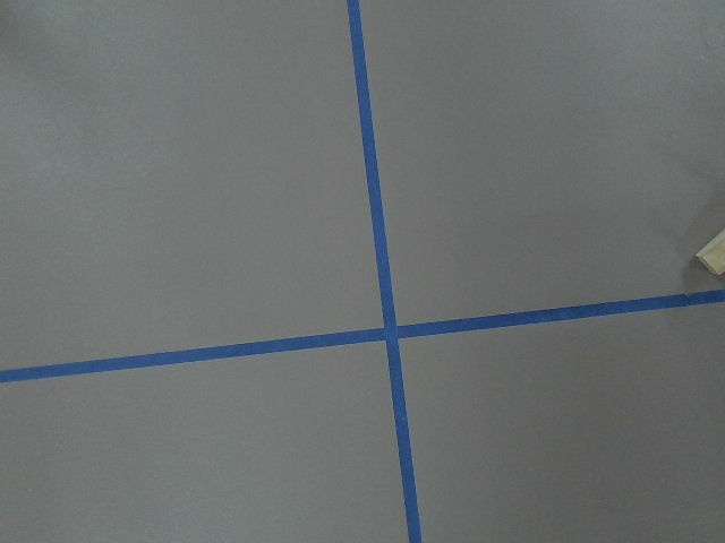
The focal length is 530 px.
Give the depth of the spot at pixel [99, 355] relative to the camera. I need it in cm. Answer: Approximately 43.3 centimetres.
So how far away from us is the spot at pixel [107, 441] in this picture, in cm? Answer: The camera is 42.8 centimetres from the spot at pixel [107, 441].
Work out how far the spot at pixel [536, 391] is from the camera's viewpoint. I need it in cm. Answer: Estimated at 41.4 centimetres.
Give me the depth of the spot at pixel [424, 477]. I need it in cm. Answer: Depth: 41.4 centimetres.
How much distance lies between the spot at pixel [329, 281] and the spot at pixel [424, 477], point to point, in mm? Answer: About 173 millimetres apart.
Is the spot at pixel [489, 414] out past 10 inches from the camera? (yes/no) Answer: yes
